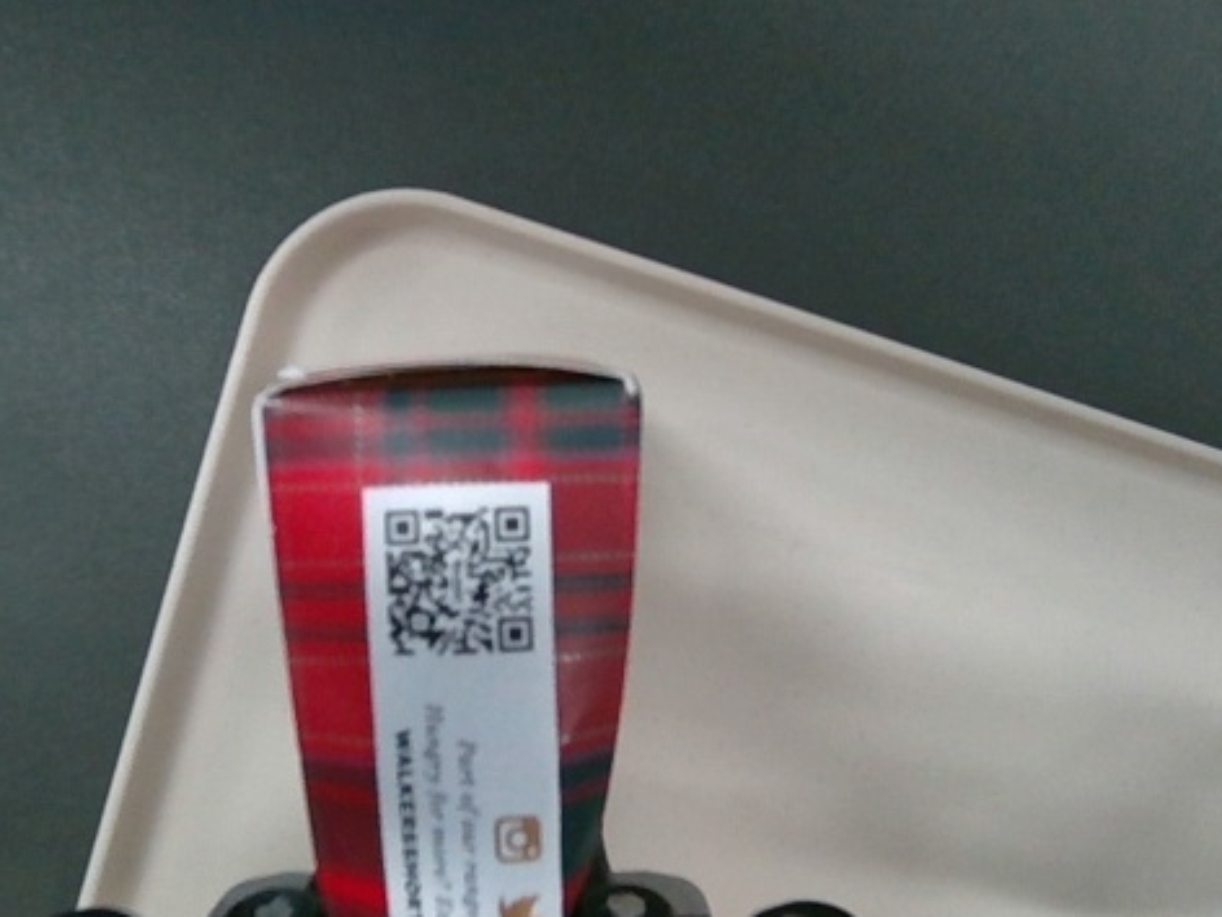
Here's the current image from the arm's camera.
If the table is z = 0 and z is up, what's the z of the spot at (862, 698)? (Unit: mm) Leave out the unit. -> 0
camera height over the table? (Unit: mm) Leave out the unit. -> 230
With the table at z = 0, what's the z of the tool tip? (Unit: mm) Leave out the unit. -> 68
